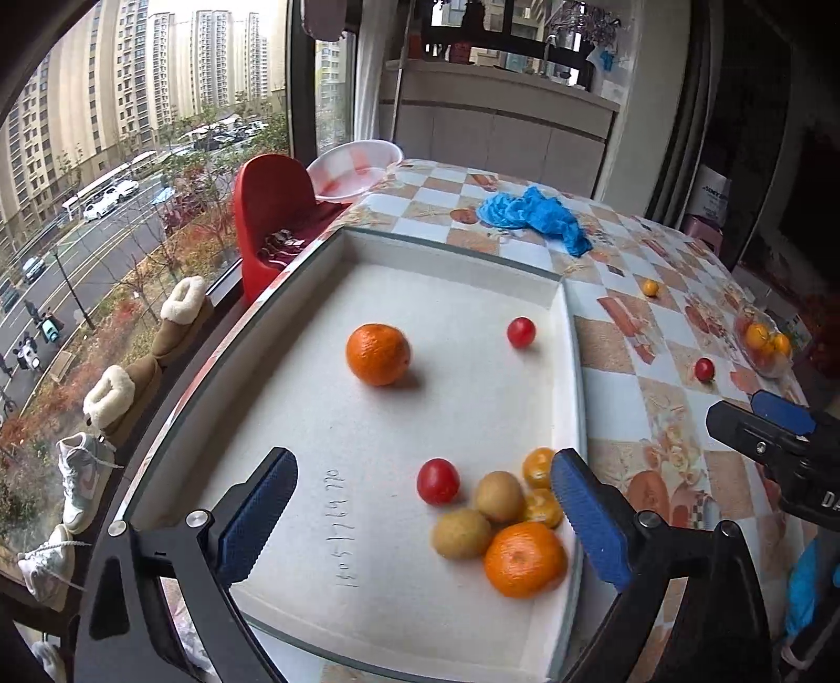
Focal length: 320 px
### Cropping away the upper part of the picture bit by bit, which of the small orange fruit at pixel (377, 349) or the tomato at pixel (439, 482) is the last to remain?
the tomato

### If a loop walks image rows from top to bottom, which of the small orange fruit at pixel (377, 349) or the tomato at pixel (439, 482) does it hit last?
the tomato

